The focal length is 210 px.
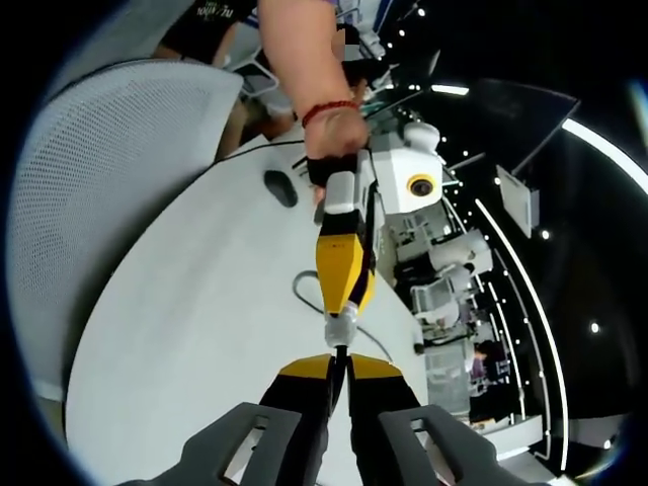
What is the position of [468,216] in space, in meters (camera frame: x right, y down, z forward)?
(3.403, -0.920, 4.646)

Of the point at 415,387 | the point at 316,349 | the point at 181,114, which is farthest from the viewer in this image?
the point at 415,387

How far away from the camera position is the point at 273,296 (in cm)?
33.8

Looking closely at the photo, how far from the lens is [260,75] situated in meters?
0.979

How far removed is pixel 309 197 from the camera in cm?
57.1

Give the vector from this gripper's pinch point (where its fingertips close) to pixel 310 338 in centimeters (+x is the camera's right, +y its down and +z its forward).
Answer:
(-4.7, 9.5, 24.2)

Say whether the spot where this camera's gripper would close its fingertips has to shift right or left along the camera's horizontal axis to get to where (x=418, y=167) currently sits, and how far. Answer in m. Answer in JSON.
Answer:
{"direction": "right", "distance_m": 0.066}

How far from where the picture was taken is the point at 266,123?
1207 millimetres

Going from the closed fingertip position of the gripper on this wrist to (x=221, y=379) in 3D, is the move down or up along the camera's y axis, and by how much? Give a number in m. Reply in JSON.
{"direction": "down", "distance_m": 0.092}

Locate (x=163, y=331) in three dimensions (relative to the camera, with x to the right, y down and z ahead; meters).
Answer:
(-0.187, 0.087, 0.167)

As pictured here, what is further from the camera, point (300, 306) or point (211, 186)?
point (300, 306)

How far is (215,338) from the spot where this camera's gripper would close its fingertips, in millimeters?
185

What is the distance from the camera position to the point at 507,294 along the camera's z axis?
3852 mm

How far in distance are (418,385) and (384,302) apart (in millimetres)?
452

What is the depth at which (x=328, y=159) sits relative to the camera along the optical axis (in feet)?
0.654

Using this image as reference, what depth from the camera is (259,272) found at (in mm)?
330

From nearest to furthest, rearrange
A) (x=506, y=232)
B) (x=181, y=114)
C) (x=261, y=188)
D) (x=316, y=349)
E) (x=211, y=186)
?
(x=181, y=114) < (x=211, y=186) < (x=316, y=349) < (x=261, y=188) < (x=506, y=232)

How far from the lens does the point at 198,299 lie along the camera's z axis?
225 mm

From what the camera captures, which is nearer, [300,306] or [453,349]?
[300,306]

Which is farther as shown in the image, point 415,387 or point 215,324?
point 415,387

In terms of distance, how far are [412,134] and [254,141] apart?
1.388 ft

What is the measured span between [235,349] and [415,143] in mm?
308

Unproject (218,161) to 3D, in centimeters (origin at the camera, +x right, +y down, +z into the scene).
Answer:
(-21.0, -16.4, 32.3)

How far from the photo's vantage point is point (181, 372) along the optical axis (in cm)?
16.4

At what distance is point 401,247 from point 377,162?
14.470 feet

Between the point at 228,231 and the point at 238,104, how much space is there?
97.1 centimetres

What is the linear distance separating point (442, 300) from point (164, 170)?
300.3 centimetres
